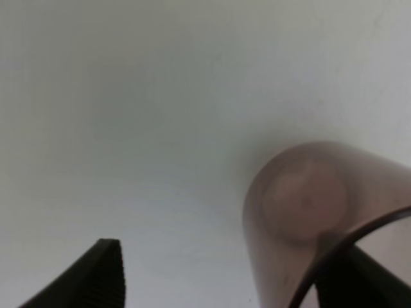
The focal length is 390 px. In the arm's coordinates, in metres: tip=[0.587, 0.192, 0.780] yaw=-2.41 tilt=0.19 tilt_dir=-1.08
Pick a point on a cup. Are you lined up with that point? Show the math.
Cup: at (308, 205)
Going straight down, the gripper lands at: (210, 198)
Error right in the picture ≈ 0.040 m
Error up in the picture ≈ 0.000 m
Picture right, in the arm's axes = (cos(yaw), sin(yaw)) = (cos(-2.41), sin(-2.41)) = (-0.744, -0.668)
Picture up, in the arm's axes = (-sin(yaw), cos(yaw)) = (0.668, -0.744)
Move = error right * picture right + error up * picture up = 0.040 * (-0.744, -0.668) + 0.000 * (0.668, -0.744) = (-0.030, -0.027) m
Goal = tip + move = (0.587, 0.192) + (-0.030, -0.027) = (0.557, 0.165) m
Distance to move = sqrt((-0.030)^2 + (-0.027)^2) = 0.040 m
Lined up (within 0.02 m)? 0.040 >= 0.02, so no
